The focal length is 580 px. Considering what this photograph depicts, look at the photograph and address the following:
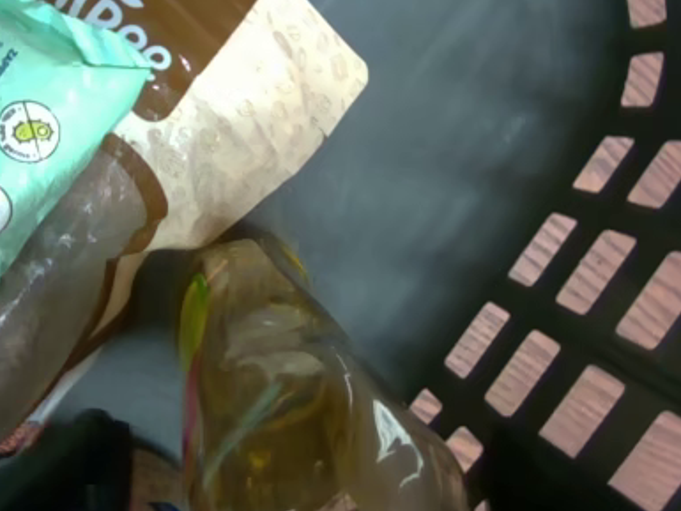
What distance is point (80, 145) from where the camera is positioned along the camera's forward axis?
12.0cm

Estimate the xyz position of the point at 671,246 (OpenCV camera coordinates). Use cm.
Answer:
(8.7, -0.2, 15.7)

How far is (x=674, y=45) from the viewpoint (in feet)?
0.569

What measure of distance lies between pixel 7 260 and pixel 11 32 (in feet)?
0.159

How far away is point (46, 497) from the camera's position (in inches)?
2.72

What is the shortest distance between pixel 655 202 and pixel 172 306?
14.9 centimetres

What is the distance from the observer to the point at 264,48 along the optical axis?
160mm

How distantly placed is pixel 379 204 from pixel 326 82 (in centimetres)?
4.6

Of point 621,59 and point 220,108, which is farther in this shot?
point 621,59

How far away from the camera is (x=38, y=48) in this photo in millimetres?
115

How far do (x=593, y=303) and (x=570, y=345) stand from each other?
0.54 inches

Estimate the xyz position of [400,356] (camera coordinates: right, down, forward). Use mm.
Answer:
(21, 36, 212)

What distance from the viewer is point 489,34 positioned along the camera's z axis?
0.636 feet

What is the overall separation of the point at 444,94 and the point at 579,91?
47 millimetres

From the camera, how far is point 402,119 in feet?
0.636

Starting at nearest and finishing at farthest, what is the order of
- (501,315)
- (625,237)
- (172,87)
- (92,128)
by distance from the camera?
(92,128)
(172,87)
(625,237)
(501,315)

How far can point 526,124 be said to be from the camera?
0.204 meters

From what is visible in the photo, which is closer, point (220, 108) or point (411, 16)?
point (220, 108)

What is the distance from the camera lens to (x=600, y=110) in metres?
0.196

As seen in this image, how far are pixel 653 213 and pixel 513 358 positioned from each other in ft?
0.186

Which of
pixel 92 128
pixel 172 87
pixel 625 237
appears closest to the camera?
pixel 92 128

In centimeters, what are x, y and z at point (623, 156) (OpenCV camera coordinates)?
(8.8, -3.1, 18.3)

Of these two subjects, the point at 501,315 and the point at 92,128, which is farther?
the point at 501,315
